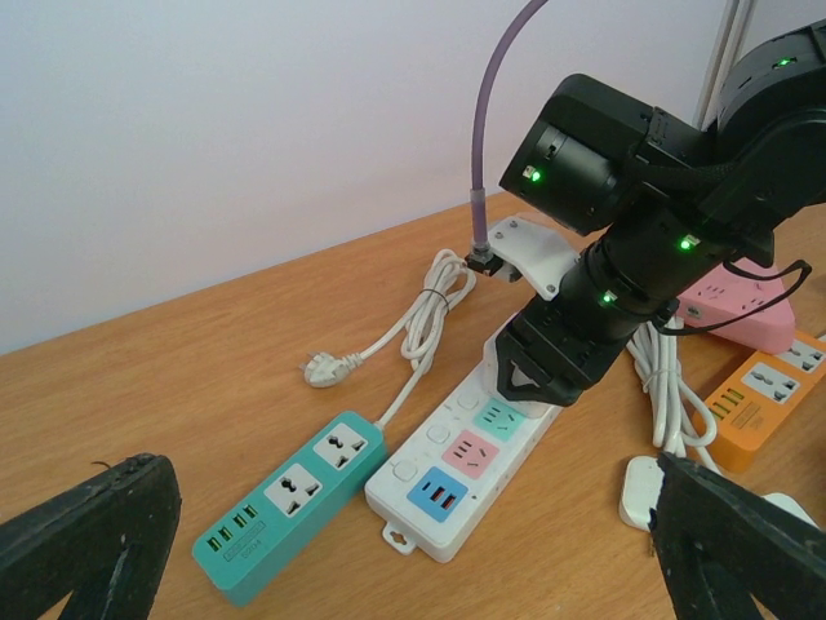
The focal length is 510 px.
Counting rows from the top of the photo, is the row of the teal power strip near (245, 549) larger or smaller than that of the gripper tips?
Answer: Larger.
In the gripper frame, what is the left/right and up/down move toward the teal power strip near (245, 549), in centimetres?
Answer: 11.7 centimetres to the left, 23.2 centimetres down.
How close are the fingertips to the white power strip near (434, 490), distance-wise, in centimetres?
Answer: 29.5 centimetres.
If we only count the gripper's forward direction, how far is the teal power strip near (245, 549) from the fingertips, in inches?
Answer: 6.6 inches.
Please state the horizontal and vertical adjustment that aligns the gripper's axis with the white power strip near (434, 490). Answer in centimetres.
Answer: 1.5 centimetres to the right, 21.2 centimetres down.
